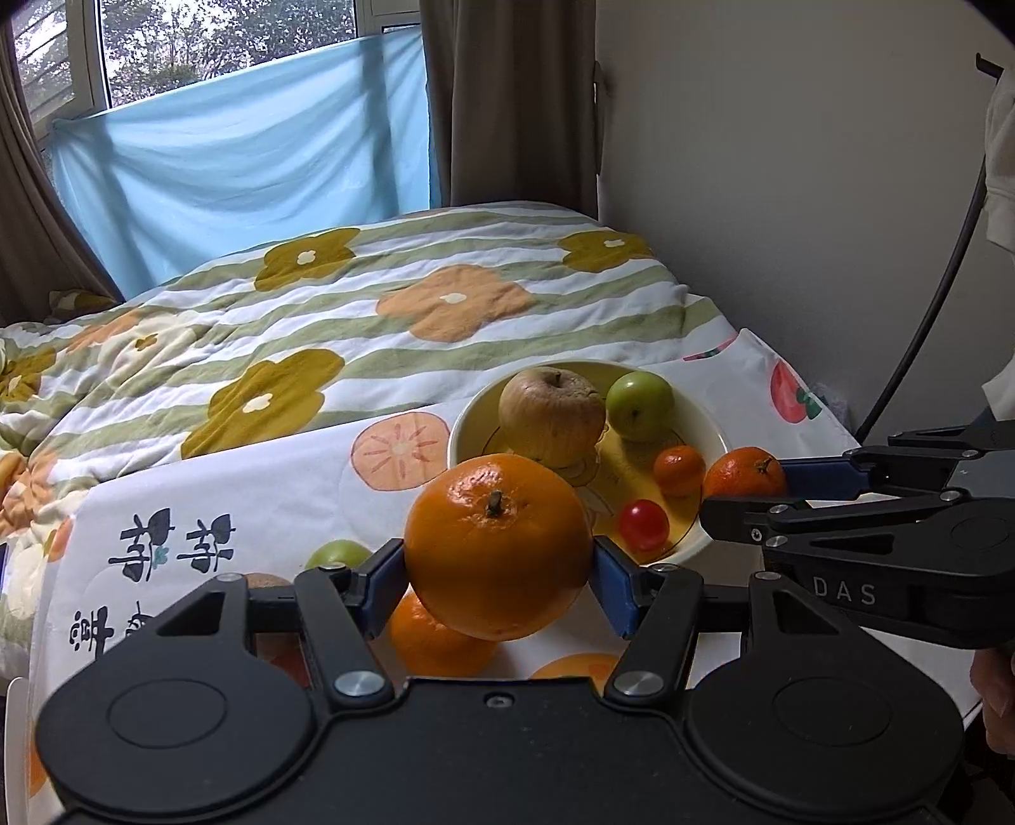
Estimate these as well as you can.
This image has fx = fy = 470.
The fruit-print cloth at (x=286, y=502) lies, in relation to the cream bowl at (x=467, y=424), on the left side of it in the image.
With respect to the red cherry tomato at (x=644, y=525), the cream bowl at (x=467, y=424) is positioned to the left in the frame.
